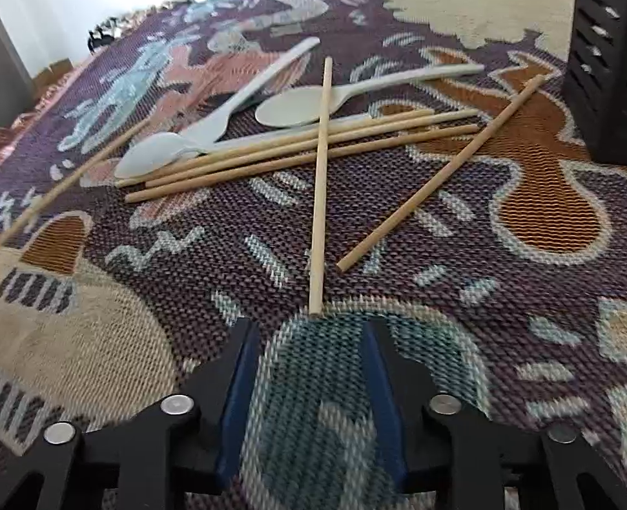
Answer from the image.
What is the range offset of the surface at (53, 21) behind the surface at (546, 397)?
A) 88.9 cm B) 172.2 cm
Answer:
B) 172.2 cm
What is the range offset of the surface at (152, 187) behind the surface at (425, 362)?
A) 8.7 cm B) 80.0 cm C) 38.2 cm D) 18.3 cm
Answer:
A) 8.7 cm
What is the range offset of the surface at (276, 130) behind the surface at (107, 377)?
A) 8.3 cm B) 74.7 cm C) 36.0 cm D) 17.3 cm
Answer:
A) 8.3 cm
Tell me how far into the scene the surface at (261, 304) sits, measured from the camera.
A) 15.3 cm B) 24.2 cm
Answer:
A) 15.3 cm
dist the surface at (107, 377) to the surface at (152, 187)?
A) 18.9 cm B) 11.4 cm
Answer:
B) 11.4 cm
